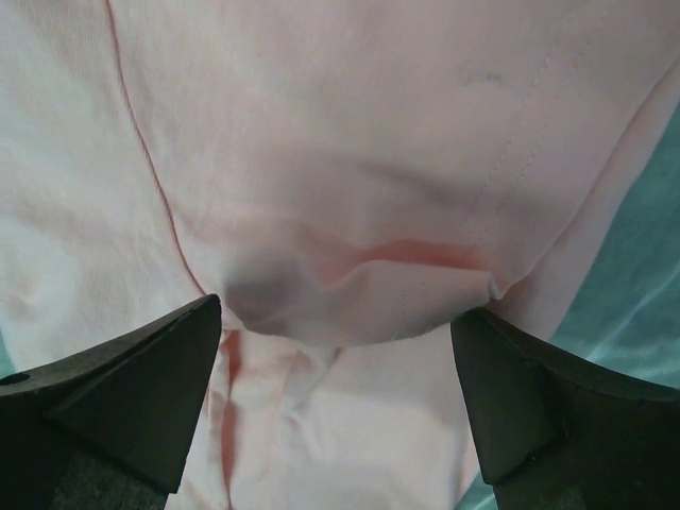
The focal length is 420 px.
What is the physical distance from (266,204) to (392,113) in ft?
0.17

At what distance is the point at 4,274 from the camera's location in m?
0.18

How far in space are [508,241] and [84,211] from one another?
15.7 centimetres

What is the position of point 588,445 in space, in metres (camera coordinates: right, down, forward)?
(0.036, 0.029, 0.062)

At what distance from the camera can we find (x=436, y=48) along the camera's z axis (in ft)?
0.38

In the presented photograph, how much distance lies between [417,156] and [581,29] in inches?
2.07

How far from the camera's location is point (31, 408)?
0.202 ft

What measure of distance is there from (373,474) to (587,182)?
0.15 m

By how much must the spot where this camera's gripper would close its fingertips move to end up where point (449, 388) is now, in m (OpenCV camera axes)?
(0.046, 0.036, 0.017)

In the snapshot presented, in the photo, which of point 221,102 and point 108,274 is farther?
point 108,274

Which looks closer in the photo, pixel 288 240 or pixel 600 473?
pixel 600 473

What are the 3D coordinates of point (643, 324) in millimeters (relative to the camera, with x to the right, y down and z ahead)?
(100, 24, 141)

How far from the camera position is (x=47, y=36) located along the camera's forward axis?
135mm

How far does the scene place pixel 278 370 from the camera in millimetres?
178

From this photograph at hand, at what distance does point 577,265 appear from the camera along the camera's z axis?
0.14 m

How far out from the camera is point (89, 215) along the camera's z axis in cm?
16.2

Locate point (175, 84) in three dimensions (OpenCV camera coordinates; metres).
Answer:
(-0.056, -0.055, 0.135)

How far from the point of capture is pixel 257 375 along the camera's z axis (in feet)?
0.59

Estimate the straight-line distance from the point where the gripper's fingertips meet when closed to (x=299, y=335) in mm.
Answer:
19

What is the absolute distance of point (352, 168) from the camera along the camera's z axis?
131mm

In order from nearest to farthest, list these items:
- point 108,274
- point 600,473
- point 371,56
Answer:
1. point 600,473
2. point 371,56
3. point 108,274

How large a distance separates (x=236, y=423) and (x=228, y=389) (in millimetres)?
22

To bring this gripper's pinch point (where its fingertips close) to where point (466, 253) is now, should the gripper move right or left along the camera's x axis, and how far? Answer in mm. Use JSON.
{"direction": "right", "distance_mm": 44}

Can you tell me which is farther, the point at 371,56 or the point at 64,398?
the point at 371,56

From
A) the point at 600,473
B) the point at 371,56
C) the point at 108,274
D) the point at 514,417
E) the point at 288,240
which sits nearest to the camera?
the point at 600,473

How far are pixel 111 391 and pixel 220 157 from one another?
0.09 metres

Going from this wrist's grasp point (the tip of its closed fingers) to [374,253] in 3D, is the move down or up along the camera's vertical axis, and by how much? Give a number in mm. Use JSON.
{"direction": "up", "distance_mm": 18}
